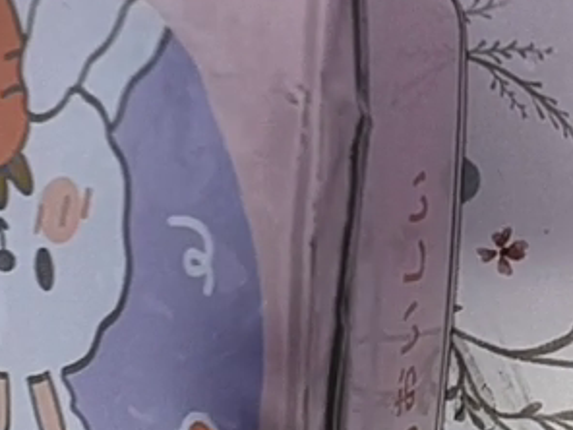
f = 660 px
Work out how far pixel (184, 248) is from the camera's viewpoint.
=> It's 4.6 inches away.
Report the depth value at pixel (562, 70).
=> Depth: 5.6 inches.
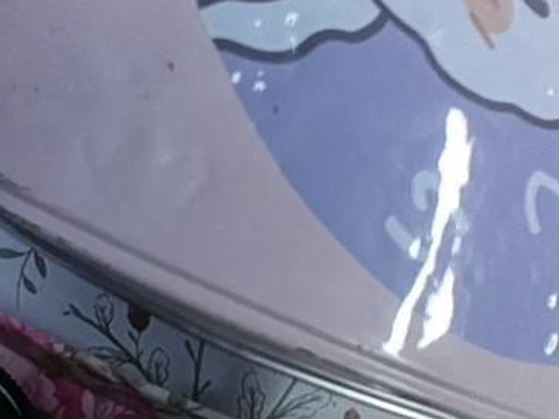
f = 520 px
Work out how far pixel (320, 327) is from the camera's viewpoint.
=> It's 2.7 inches away.
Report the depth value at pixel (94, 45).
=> Depth: 2.6 inches.
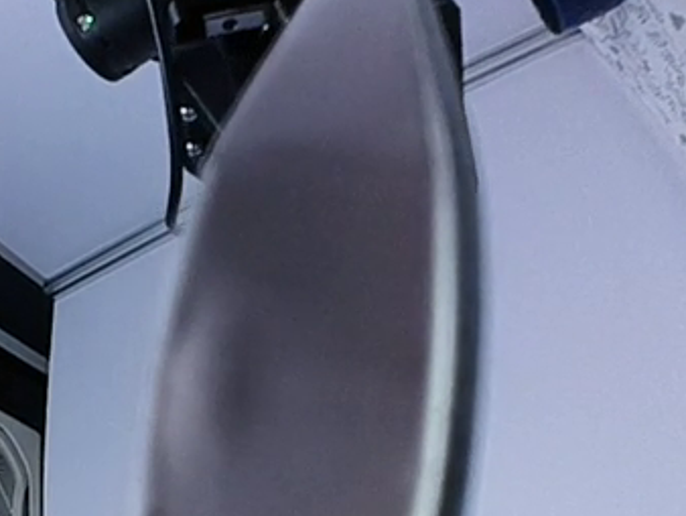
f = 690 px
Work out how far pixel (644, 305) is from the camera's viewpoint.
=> It's 27.4 inches away.
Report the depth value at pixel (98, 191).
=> Depth: 39.1 inches.
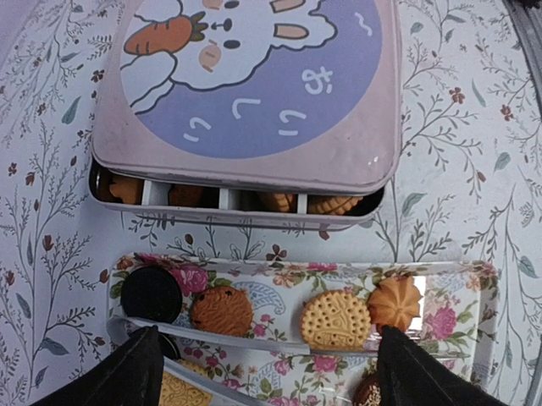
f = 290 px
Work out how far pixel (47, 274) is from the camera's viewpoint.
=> It's 8.1 inches away.
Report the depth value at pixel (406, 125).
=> Depth: 8.3 inches.
